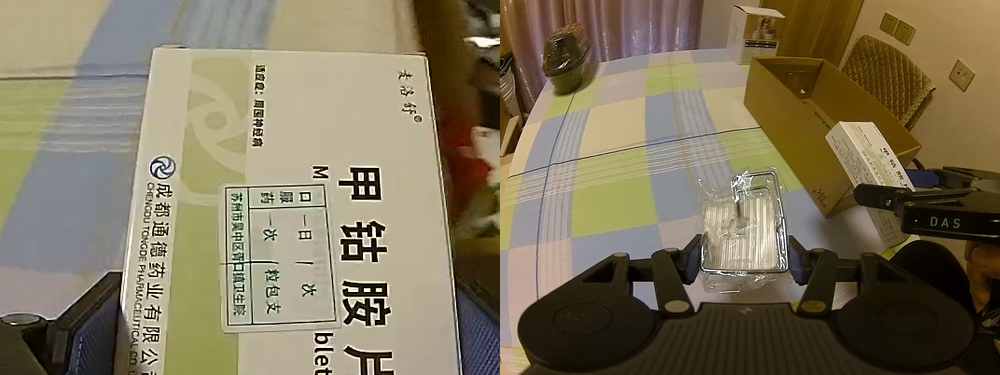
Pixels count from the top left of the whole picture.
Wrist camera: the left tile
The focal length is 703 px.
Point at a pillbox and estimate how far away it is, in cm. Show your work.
Position in the image: (301, 250)
Edges: (122, 267), (451, 276)
Apparent size = √((451 - 122)² + (276 - 267)²) = 329 px
Physical size ≈ 6.3 cm
Depth = focal length · physical size / apparent size = 703 · 6.3 / 329 = 13.5 cm
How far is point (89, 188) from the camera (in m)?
0.424
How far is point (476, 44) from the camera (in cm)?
45.9
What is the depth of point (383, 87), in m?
0.155
